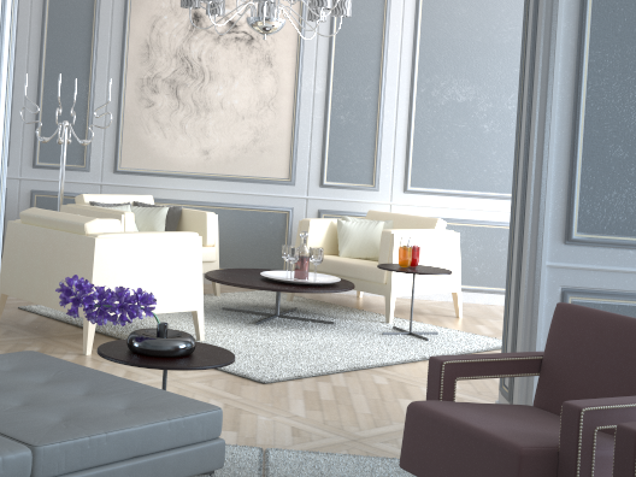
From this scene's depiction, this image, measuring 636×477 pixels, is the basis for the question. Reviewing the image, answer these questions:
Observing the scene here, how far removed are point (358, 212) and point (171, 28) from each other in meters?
1.86

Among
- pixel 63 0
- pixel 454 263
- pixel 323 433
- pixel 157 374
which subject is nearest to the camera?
pixel 323 433

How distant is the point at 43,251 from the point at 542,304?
2476 millimetres

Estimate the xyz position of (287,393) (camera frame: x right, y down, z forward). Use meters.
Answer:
(-0.13, 0.64, 4.53)

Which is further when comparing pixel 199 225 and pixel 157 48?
pixel 157 48

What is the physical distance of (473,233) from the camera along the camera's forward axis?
25.1ft

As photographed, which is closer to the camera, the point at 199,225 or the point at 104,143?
the point at 199,225

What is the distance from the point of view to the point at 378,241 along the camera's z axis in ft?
23.0

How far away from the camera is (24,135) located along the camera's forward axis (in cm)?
746

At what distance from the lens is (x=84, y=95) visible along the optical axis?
7.45m

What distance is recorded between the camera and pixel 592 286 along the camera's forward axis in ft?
13.1

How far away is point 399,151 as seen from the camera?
758cm

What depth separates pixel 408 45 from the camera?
7.52 m

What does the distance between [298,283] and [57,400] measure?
3.58 meters

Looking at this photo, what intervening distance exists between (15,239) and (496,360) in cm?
305

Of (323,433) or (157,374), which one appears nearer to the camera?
(323,433)

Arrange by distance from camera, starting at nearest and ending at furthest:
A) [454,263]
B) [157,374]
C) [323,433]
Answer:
[323,433] < [157,374] < [454,263]

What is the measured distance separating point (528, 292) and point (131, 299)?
5.18 feet

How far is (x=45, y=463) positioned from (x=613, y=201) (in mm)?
2446

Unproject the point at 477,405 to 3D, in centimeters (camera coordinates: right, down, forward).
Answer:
(43, 45, 305)

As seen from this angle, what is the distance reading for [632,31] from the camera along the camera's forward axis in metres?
3.93

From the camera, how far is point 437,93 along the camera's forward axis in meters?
7.55

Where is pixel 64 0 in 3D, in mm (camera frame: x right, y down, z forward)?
(-1804, -1692, 7386)
